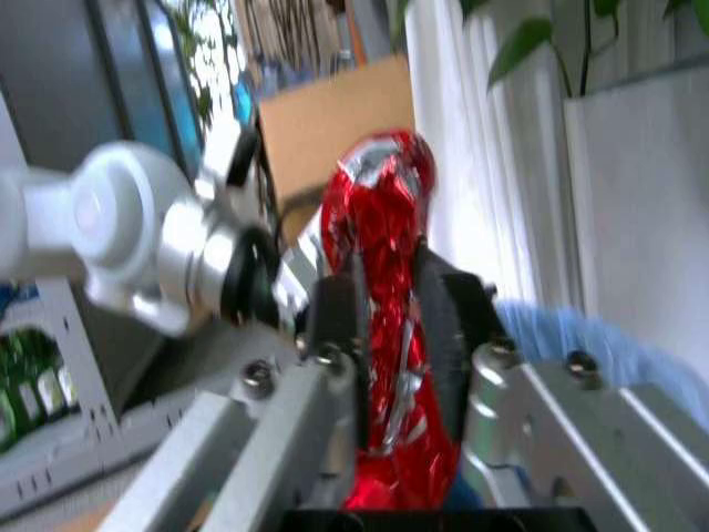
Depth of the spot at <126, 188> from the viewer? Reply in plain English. Looking through the camera, the spot at <126, 188> is about 0.284 meters away.
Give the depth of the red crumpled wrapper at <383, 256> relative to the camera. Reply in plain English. The red crumpled wrapper at <383, 256> appears at a camera distance of 0.136 meters.
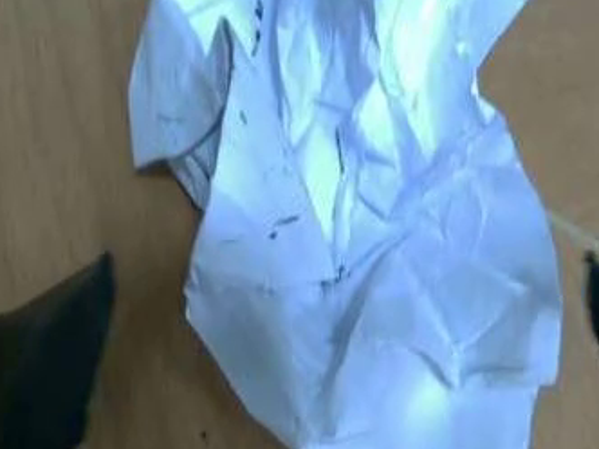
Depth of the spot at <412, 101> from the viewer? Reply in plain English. Looking through the camera, the spot at <412, 101> is about 0.152 meters away.
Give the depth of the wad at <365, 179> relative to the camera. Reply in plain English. The wad at <365, 179> appears at a camera distance of 0.153 meters.
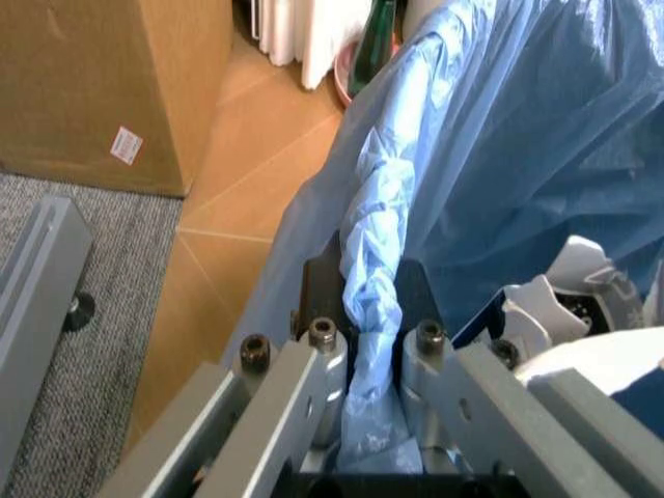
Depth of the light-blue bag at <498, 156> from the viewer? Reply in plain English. Looking through the camera, the light-blue bag at <498, 156> is about 0.197 meters away.
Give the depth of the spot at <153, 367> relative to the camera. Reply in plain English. The spot at <153, 367> appears at a camera distance of 0.414 meters.
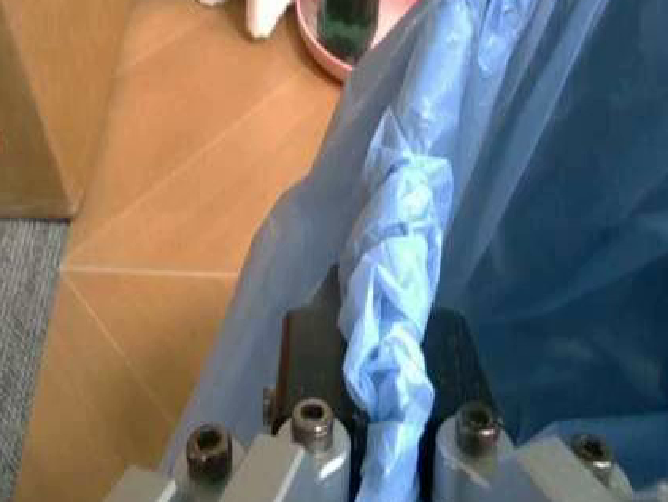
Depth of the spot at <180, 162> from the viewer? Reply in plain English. Looking through the camera, the spot at <180, 162> is about 0.579 meters away.
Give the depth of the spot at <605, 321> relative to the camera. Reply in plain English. The spot at <605, 321> appears at a camera distance of 0.231 meters.
